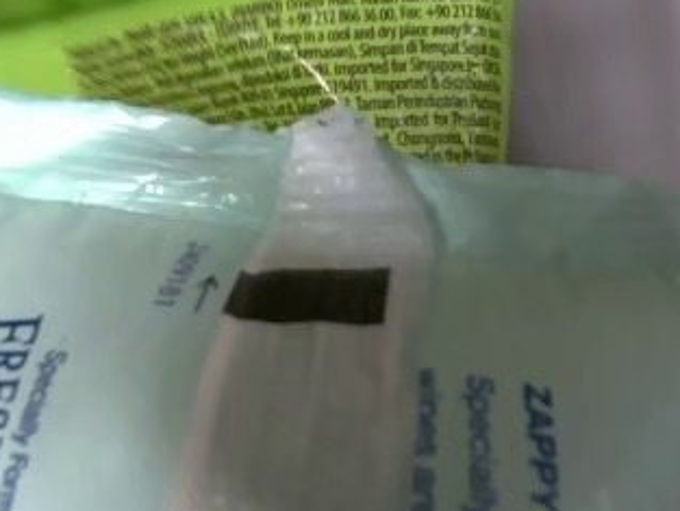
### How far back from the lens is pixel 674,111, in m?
The camera is 0.148m from pixel 674,111.

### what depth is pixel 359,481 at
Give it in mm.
It's about 63mm away.

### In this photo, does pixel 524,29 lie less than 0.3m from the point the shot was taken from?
yes

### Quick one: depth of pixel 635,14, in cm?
I'd say 14.7cm.

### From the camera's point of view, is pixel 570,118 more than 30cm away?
no

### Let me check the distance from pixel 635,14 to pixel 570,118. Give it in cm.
Roughly 2.5cm in a straight line.

